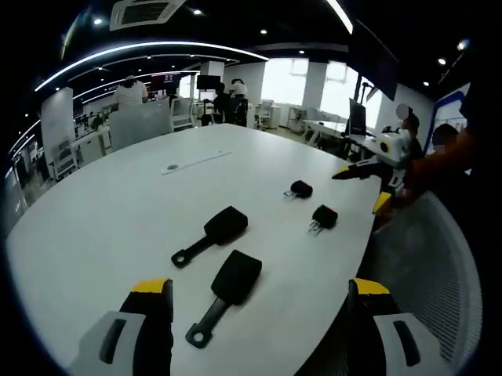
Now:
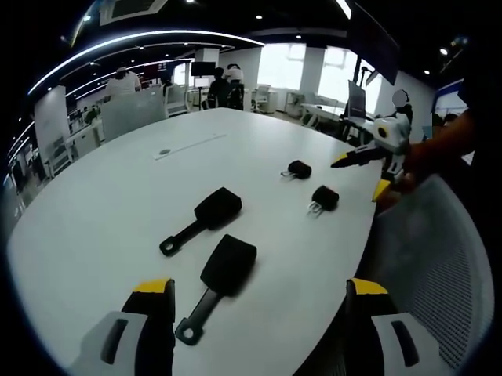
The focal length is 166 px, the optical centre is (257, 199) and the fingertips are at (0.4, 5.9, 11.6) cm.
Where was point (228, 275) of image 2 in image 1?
[236, 286]
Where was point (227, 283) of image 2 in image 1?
[235, 293]
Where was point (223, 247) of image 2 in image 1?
[232, 261]
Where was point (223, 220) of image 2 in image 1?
[230, 236]
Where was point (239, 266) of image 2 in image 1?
[246, 278]
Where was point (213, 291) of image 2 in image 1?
[222, 299]
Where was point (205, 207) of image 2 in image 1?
[213, 224]
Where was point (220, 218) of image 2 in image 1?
[227, 235]
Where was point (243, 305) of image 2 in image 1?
[249, 312]
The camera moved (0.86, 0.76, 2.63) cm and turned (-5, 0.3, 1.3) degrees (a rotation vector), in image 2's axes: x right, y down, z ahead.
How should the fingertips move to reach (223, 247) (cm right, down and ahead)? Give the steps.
Same point in image 1: (232, 261)
Lens distortion: small
Without the rotation = (232, 261) rotated by (5, -0.3, -1.3) degrees = (233, 246)
Shift in x = 233 − 223 = 10 px
Pixels from centre = 233 − 257 = -24 px
Depth = (focal length × move right − pixels from centre × move ahead) ÷ shift = (166 × 0.86 − (-24) × 2.63) ÷ 10 = (142.76 − (-63.12)) ÷ 10 = 205.88 ÷ 10 = 20.6 cm
Right of the camera ≈ -4.4 cm
Down from the camera ≈ 6.3 cm
Offset = (right, down, depth) − fingertips = (-4.4, 6.3, 20.6) − (0.4, 5.9, 11.6) = (-4.8, 0.4, 9.0) cm
Between the fingers? no
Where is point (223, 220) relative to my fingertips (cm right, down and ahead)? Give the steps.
Same point in image 1: (230, 236)
Lens distortion: small
Without the rotation = (230, 236) rotated by (5, -0.3, -1.3) degrees = (230, 222)
Shift in x = 230 − 223 = 7 px, too small to triangulate
Depth ≈ 26.5 cm
Right of the camera ≈ -5.6 cm
Down from the camera ≈ 3.5 cm
Offset = (right, down, depth) − fingertips = (-5.6, 3.5, 26.5) − (0.4, 5.9, 11.6) = (-6.0, -2.4, 14.9) cm
Between the fingers? no
